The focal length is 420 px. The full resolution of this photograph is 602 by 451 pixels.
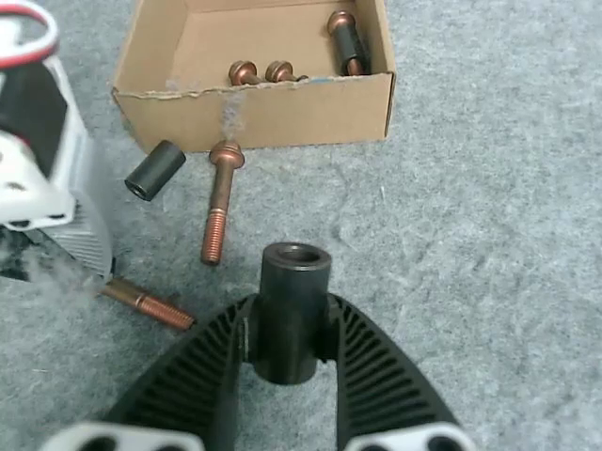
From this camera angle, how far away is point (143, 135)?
0.826 feet

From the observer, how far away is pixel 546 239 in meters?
0.220

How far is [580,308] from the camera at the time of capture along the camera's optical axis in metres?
0.200

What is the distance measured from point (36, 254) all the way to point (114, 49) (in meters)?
0.248

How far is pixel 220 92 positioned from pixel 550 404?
21.2cm

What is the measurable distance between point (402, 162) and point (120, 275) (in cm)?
16.9

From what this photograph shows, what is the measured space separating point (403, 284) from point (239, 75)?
0.171 meters

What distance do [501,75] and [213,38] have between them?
211 millimetres

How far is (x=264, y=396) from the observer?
18.7cm

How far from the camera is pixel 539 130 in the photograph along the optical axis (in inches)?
10.22

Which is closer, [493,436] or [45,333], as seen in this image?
[493,436]

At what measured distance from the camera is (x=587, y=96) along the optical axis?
0.273 m

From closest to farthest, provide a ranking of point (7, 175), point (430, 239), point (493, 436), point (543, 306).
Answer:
point (7, 175) → point (493, 436) → point (543, 306) → point (430, 239)

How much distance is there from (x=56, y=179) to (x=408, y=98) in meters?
0.225

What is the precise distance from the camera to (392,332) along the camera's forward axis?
19.9 centimetres

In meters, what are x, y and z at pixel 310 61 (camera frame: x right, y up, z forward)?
(-0.001, 0.118, 0.304)

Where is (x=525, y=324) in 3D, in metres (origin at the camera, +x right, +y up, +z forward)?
(0.099, -0.046, 0.197)

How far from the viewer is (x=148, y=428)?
0.075 metres

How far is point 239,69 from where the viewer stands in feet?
0.907

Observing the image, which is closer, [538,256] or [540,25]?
[538,256]

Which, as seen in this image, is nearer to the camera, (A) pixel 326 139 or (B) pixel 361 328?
(B) pixel 361 328

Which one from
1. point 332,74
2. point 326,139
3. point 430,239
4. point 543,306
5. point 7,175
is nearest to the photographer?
point 7,175

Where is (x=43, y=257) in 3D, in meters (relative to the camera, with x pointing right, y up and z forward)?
(-0.089, -0.011, 0.142)
